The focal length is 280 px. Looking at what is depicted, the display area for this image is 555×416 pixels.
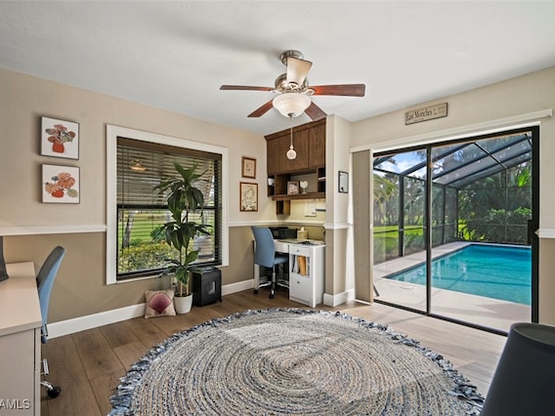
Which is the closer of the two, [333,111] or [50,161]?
[50,161]

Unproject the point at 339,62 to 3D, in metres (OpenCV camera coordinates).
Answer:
(0.53, -1.23, 2.37)

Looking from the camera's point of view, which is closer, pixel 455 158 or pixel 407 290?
pixel 455 158

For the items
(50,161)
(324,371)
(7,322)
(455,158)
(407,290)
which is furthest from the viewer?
(407,290)

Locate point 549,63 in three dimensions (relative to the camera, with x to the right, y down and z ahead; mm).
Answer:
(2293, -1215, 2370)

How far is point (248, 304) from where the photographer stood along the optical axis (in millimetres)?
3640

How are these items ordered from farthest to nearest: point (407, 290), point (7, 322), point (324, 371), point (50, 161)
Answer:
point (407, 290)
point (50, 161)
point (324, 371)
point (7, 322)

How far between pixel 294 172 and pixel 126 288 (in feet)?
8.93

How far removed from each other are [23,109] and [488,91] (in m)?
4.41

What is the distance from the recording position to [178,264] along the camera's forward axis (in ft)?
11.1

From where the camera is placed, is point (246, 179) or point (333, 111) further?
point (246, 179)

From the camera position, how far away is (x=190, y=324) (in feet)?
9.76

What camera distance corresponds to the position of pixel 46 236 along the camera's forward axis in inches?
104

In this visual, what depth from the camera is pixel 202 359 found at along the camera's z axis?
7.46ft

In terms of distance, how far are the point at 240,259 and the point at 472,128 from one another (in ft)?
10.9

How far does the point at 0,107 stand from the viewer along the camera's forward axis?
2.45 m

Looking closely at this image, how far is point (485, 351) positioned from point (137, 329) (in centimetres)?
329

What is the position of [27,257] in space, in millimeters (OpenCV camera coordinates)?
(-2304, 455, 2560)

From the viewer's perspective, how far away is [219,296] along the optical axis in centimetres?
371

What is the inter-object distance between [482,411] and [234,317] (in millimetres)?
2827

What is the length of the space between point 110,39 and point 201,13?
0.78 meters

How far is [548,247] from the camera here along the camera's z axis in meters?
2.44

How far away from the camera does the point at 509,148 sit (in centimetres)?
305
